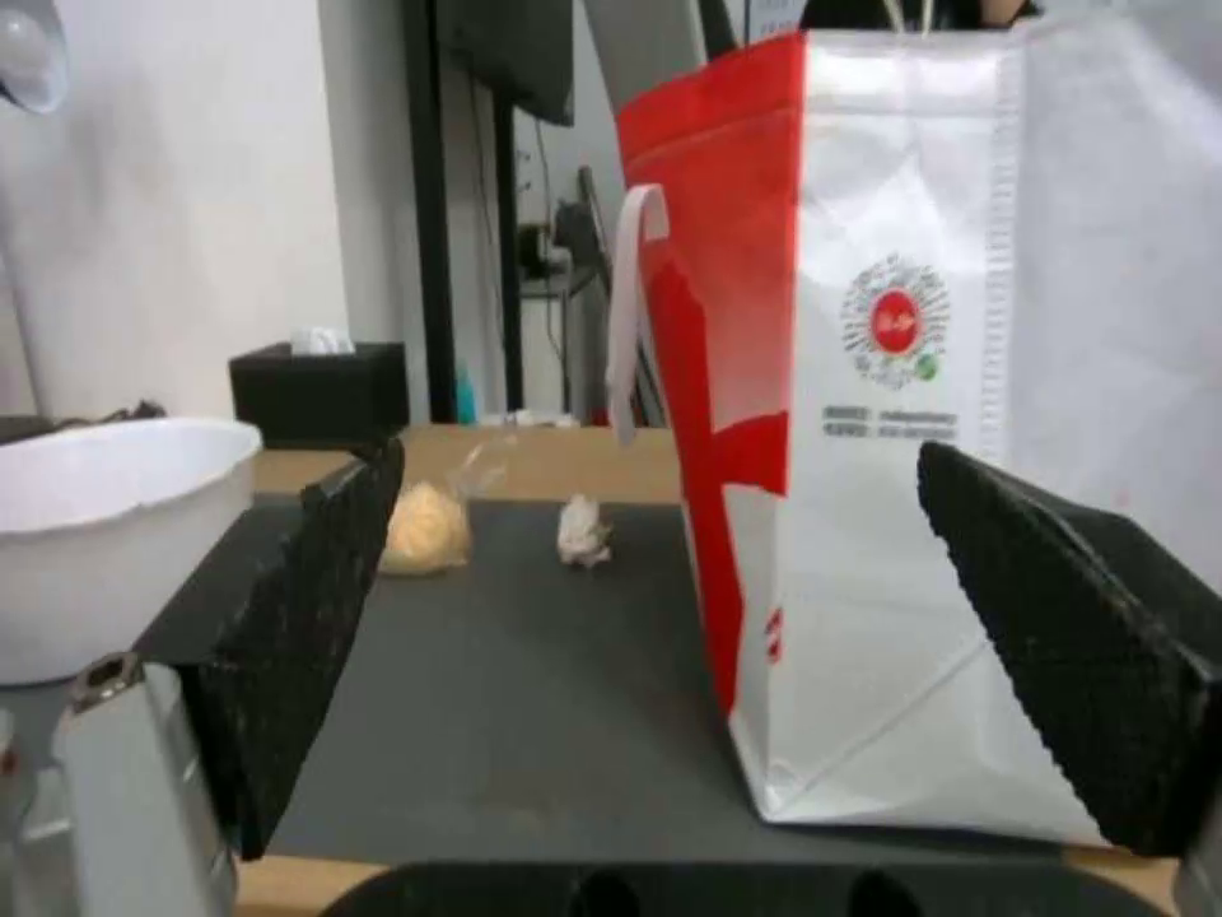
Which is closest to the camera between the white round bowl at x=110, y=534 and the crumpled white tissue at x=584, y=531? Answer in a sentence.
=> Pretty sure it's the white round bowl.
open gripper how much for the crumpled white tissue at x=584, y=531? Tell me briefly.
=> Around 4.5 cm across.
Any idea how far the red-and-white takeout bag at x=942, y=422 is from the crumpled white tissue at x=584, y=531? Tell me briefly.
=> roughly 32.2 cm
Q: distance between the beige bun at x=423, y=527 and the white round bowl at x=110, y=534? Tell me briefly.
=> 21.2 cm
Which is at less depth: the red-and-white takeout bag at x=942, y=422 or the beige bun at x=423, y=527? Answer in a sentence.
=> The red-and-white takeout bag is the nearer one.
